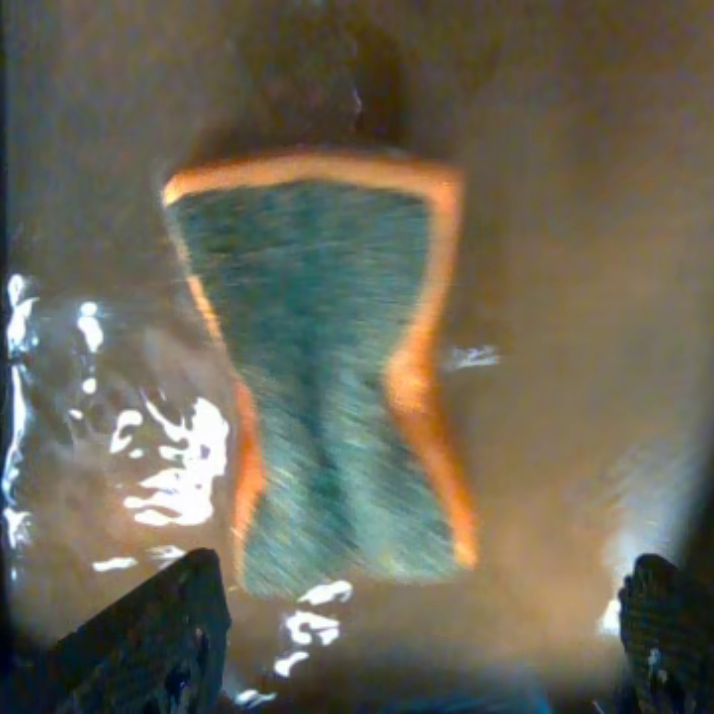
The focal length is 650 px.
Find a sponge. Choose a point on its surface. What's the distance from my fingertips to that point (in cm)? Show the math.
Where the fingertips would meet: at (417, 586), depth ~ 9.5 cm
Sponge: at (312, 231), depth ~ 11.9 cm
Ahead = object depth - fingertip depth = 11.9 - 9.5 = 2.4 cm
Right of the fingertips ~ -2.0 cm
Down from the fingertips ~ -5.7 cm
Total distance = sqrt(ahead**2 + right**2 + down**2) = sqrt(2.4**2 + (-2.0)**2 + (-5.7)**2) = 6.5 cm
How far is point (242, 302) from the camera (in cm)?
12.1
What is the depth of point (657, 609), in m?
0.082
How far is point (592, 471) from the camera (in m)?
0.173
